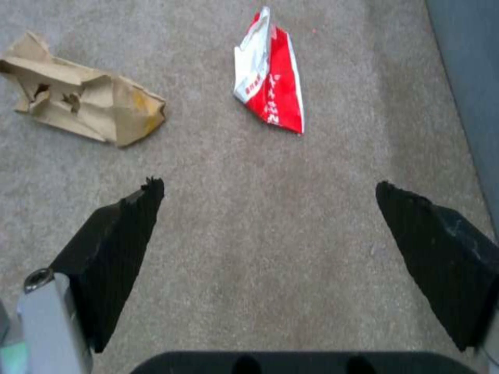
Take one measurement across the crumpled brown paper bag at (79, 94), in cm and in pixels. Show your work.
Actual size ~ 8.3 cm
Edge pixels: (63, 129), (92, 68)
Apparent size = sqrt((92 - 63)**2 + (129 - 68)**2) = 68 px
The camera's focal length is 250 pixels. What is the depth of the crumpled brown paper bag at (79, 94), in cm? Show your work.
Distance = focal length * actual size / apparent size = 250 * 8.3 / 68 = 30.5 cm
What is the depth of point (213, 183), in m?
0.320
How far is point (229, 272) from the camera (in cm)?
27.9
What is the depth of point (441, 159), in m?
0.363
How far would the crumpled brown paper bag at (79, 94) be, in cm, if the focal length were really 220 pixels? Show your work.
Distance = focal length * actual size / apparent size = 220 * 8.3 / 68 = 26.9 cm
